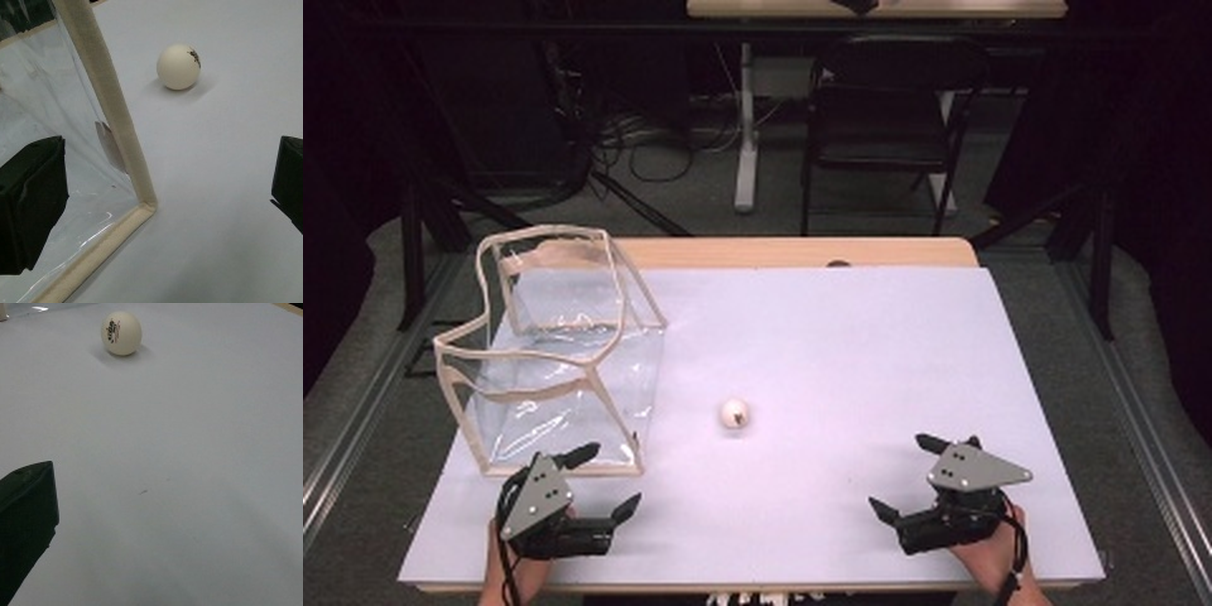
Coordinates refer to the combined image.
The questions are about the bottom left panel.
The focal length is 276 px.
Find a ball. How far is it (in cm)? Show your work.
Position in the image: (121, 333)
Opposite edges: (101, 333), (141, 333)
Size in pixels = 141 - 101 = 40 px
Actual size ≈ 3.8 cm
Depth = focal length * actual size / size in pixels = 276 * 3.8 / 40 = 26.2 cm
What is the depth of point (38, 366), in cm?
24.9
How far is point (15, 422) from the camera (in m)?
0.201
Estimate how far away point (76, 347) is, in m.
0.279
